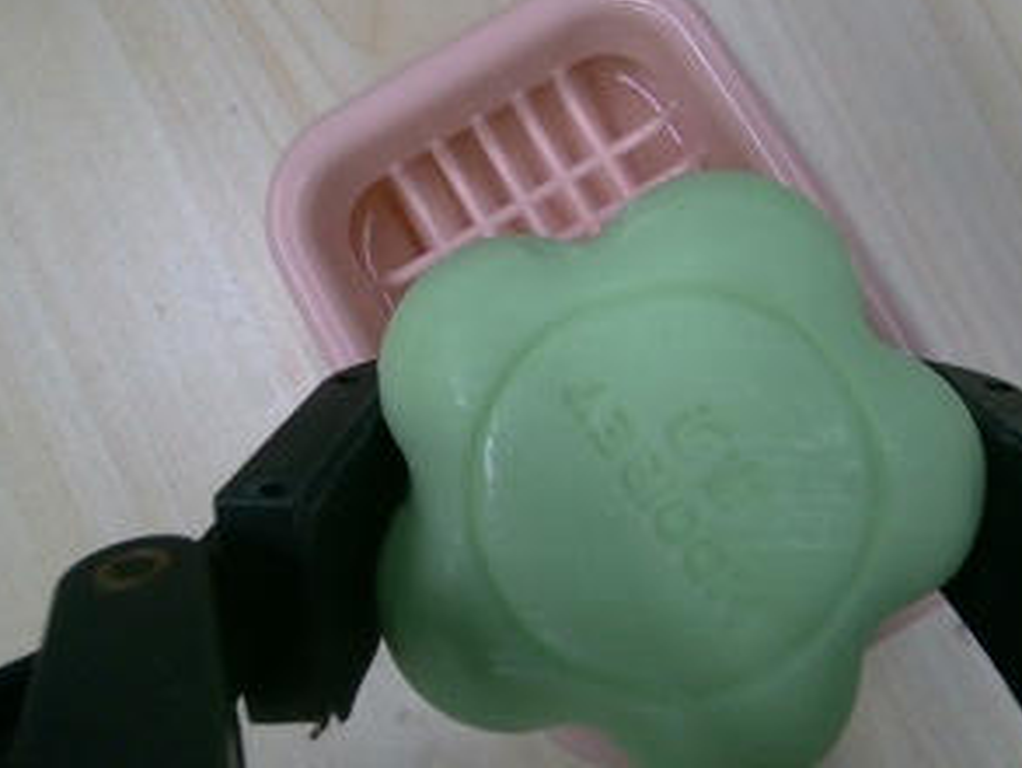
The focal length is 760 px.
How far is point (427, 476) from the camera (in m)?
0.07
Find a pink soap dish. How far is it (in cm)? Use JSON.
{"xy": [587, 99], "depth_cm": 13.8}
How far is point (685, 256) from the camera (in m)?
0.07
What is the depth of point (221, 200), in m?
0.16
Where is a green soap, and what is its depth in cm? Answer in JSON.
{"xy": [695, 462], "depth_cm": 6.9}
